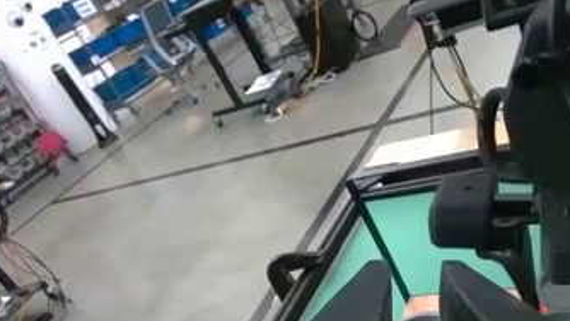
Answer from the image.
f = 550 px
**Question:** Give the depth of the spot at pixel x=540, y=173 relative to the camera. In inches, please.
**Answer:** Approximately 9.2in.

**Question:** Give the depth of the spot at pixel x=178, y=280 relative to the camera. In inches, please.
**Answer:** Approximately 115.0in.

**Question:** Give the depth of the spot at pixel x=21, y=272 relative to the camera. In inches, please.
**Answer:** Approximately 140.2in.

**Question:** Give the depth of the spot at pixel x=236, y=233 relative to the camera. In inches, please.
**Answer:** Approximately 120.3in.

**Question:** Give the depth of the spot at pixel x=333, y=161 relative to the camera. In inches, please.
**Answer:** Approximately 127.3in.

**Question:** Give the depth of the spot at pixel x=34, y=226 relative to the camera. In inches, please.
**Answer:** Approximately 196.6in.

